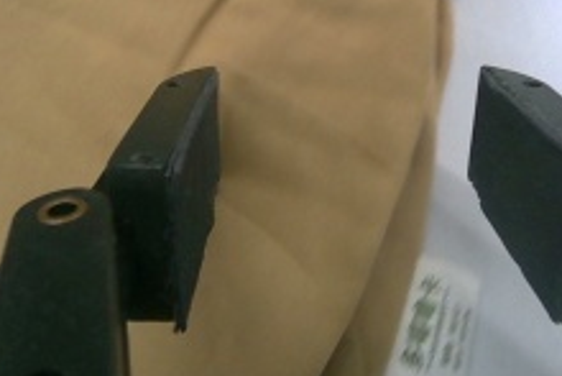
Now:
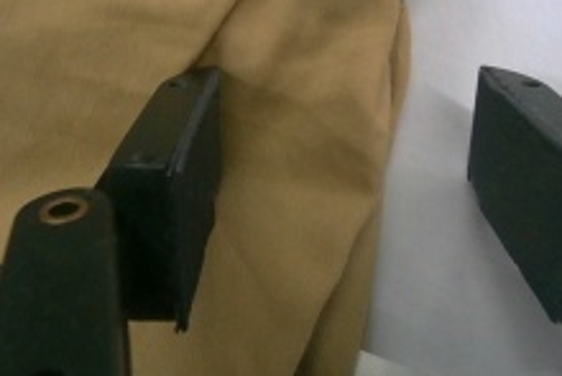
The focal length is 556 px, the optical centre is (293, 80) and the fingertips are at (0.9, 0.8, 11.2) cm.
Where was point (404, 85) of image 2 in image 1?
[445, 76]
